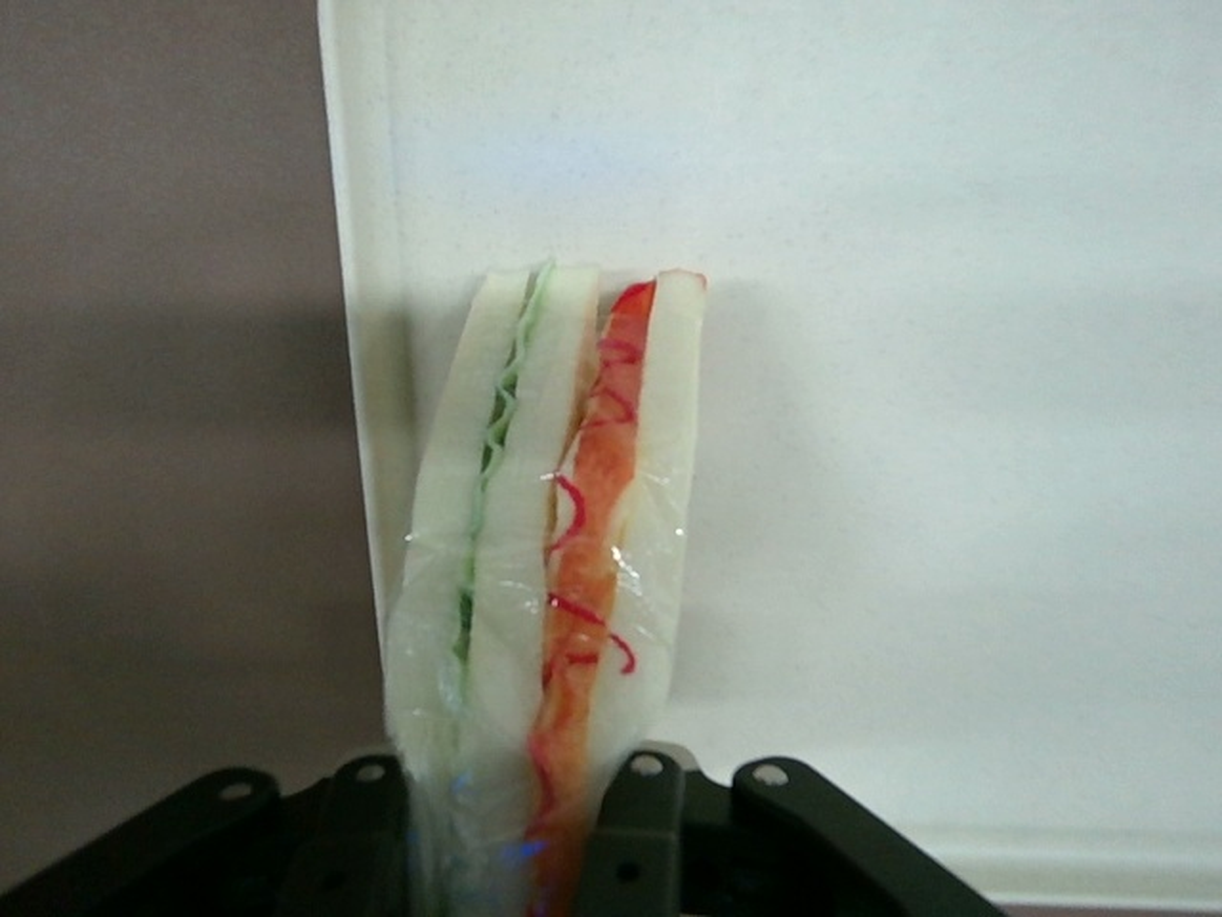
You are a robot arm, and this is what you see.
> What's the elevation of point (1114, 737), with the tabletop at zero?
0.0 cm.
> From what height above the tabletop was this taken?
18.8 cm.
